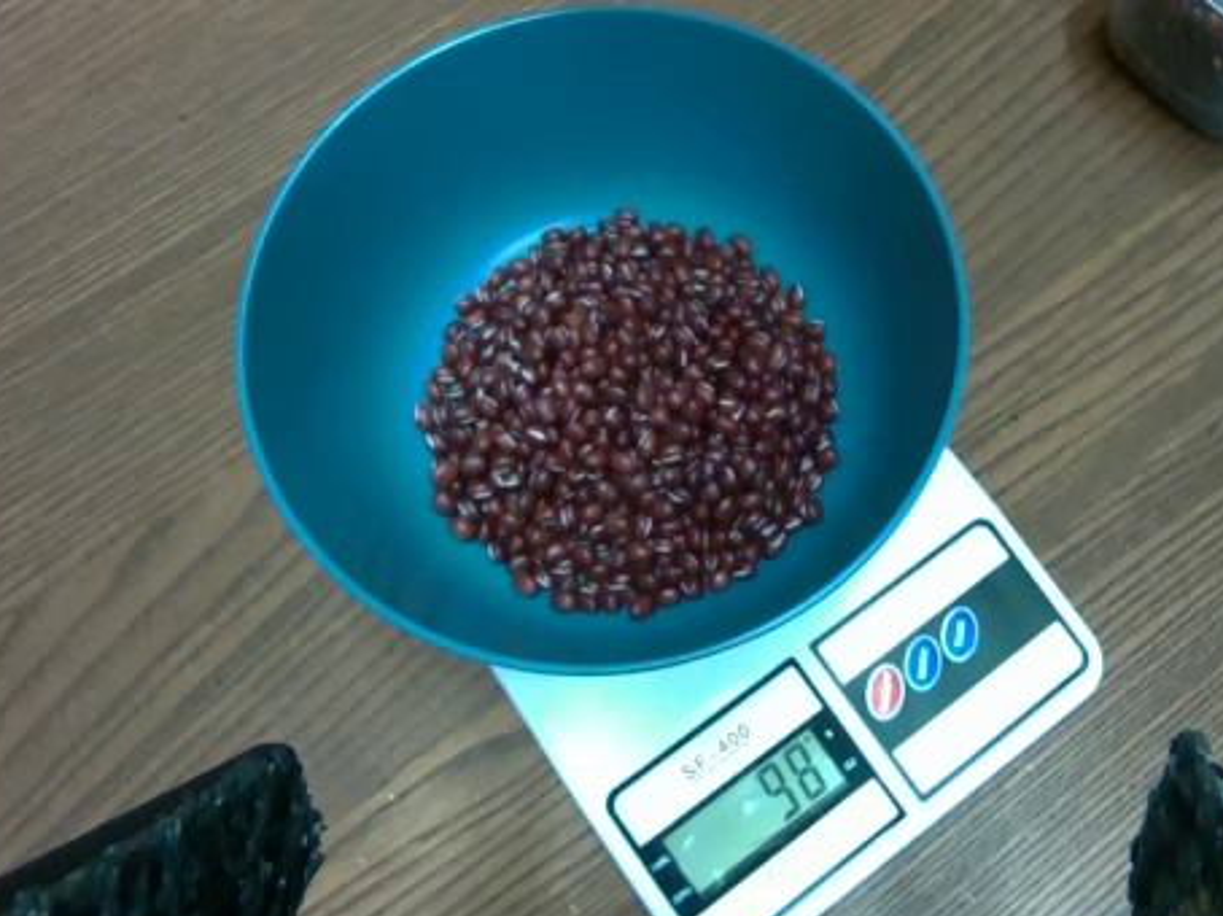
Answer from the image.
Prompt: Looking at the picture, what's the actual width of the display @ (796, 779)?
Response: 20 mm

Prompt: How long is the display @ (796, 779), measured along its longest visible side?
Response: 51 mm

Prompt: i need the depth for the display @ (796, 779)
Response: 251 mm

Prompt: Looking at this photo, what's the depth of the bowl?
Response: 243 mm

